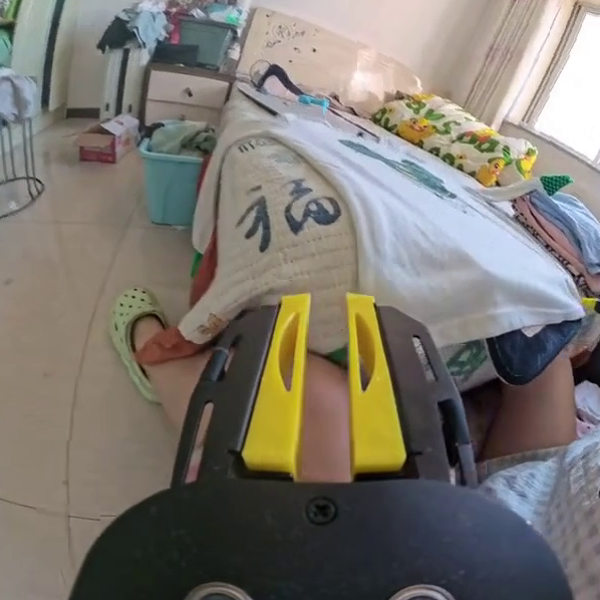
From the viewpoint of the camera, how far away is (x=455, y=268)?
0.283 metres

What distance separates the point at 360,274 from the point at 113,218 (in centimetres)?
127.1

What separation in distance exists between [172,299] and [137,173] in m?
1.074

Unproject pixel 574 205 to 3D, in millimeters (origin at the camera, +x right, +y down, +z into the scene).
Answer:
(1154, -396, 782)

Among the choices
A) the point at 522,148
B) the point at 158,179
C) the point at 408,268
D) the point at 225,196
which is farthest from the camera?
the point at 522,148

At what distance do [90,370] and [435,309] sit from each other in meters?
0.822

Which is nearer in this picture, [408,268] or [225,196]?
[408,268]

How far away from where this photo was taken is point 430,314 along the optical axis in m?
0.270

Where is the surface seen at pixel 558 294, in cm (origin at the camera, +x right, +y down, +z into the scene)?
(46.8, -0.5, 37.5)

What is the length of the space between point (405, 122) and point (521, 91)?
1.480 meters

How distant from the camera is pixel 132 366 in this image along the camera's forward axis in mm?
653

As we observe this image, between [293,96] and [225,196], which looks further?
[293,96]

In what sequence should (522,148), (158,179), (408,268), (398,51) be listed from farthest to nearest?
(398,51), (522,148), (158,179), (408,268)

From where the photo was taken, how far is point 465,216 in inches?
18.66

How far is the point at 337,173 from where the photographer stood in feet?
1.211

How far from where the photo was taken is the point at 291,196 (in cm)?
32.4

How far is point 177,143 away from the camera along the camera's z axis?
3.278 ft

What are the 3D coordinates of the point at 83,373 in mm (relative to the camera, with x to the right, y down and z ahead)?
(-587, 201, 624)

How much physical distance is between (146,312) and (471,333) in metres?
0.728

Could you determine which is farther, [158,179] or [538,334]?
[158,179]

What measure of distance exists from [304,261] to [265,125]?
1.698 feet

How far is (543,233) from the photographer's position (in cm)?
79.1

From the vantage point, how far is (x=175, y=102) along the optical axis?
5.516 feet
